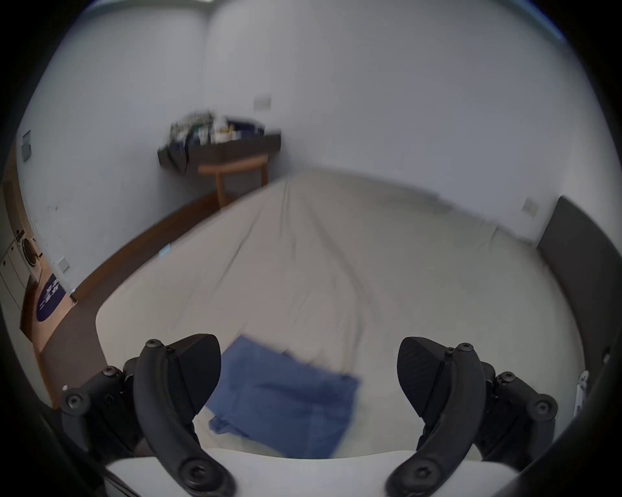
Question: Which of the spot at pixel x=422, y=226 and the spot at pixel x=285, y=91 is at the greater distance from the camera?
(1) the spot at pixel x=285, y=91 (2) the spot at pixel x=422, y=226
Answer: (1)

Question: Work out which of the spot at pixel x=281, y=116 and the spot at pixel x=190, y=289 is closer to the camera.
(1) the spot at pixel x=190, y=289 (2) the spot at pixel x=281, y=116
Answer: (1)

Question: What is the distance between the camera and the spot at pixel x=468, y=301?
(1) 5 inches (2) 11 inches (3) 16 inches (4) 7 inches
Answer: (3)

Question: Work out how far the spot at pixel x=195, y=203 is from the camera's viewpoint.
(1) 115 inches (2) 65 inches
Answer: (2)

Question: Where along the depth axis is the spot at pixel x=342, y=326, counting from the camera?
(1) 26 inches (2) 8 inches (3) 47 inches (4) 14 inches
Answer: (4)

